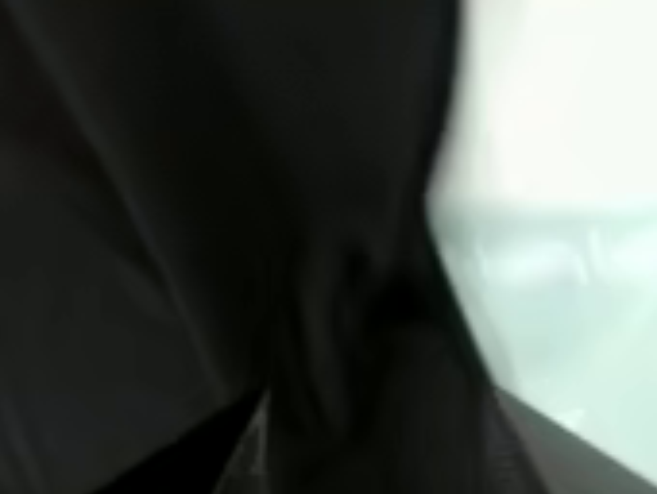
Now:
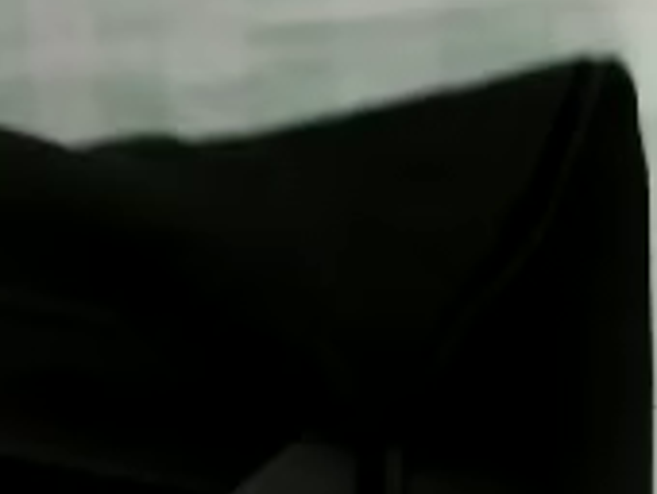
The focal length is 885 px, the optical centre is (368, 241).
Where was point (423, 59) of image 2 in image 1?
out of view
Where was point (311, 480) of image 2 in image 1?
on the gripper
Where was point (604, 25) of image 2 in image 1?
out of view
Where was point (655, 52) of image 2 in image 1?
out of view
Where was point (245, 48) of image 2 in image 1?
out of view
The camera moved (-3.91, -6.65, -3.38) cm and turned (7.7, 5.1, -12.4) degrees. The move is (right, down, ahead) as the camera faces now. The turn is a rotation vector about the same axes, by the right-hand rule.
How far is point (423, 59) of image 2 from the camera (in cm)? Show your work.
In image 1: out of view, so can't triangulate
Estimated depth ≈ 29.1 cm
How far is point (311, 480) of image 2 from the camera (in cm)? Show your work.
In image 1: it moves with the camera, so can't triangulate
Estimated depth ≈ 14.2 cm
